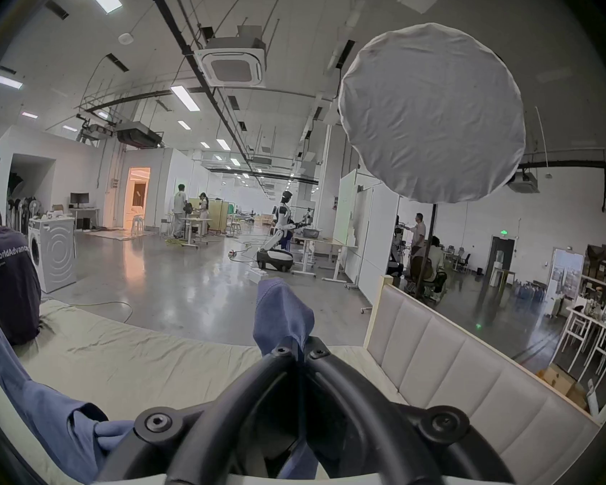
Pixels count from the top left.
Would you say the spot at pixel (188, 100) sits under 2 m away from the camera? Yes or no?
no

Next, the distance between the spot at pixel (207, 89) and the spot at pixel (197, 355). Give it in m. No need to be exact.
4.7

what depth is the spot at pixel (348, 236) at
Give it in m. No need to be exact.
3.8

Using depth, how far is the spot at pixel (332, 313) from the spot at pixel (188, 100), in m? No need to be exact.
5.0

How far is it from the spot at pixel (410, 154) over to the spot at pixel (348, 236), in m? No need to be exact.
3.1

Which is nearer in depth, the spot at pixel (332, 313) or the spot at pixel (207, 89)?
spot at pixel (332, 313)

